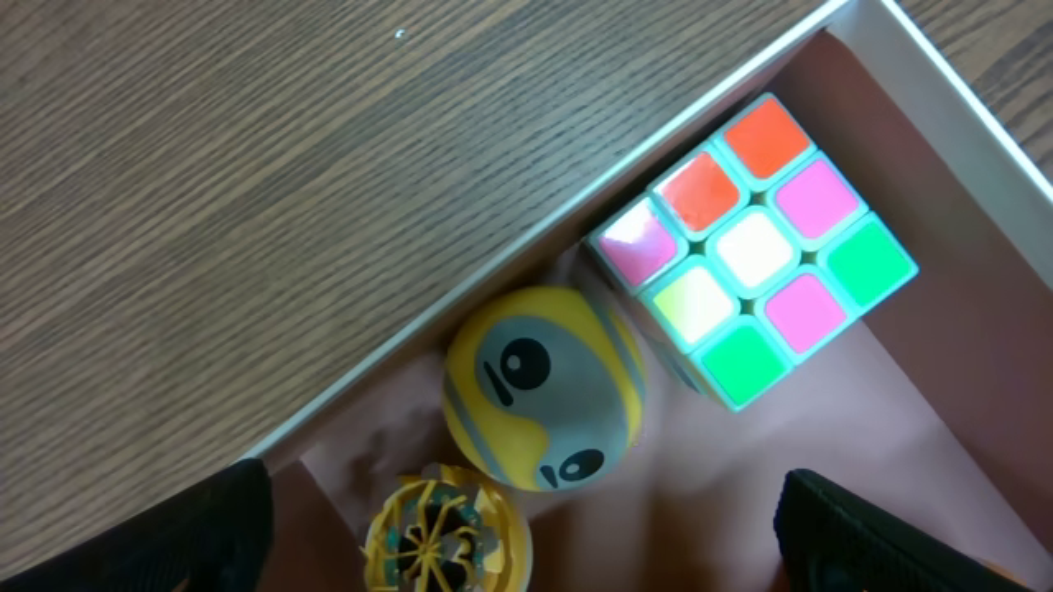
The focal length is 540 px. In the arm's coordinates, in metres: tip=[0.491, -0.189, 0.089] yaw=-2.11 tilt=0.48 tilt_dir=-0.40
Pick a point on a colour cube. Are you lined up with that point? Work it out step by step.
Colour cube: at (751, 252)
Where the gripper would land: (535, 439)
Error right in the picture ≈ 0.052 m
Error up in the picture ≈ 0.046 m
Picture right, in the arm's axes = (cos(yaw), sin(yaw)) = (cos(-2.11), sin(-2.11)) = (-0.513, -0.858)
Picture up, in the arm's axes = (-sin(yaw), cos(yaw)) = (0.858, -0.513)
Move = error right * picture right + error up * picture up = 0.052 * (-0.513, -0.858) + 0.046 * (0.858, -0.513) = (0.013, -0.068) m
New position = tip + move = (0.491, -0.189) + (0.013, -0.068) = (0.504, -0.257) m
Distance to move = sqrt(0.013^2 + (-0.068)^2) = 0.069 m
Lined up (within 0.02 m)? 0.069 >= 0.02, so no
